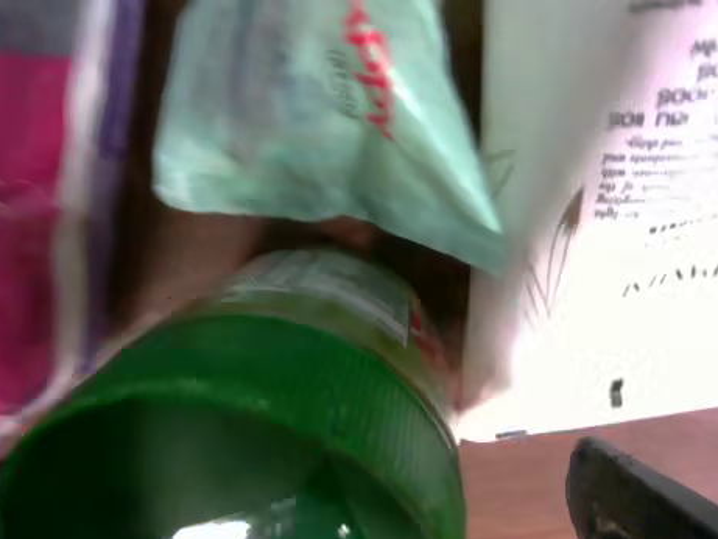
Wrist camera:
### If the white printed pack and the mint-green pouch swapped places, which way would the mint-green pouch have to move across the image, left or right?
Right.

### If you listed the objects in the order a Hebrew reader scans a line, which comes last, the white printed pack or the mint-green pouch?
The mint-green pouch.

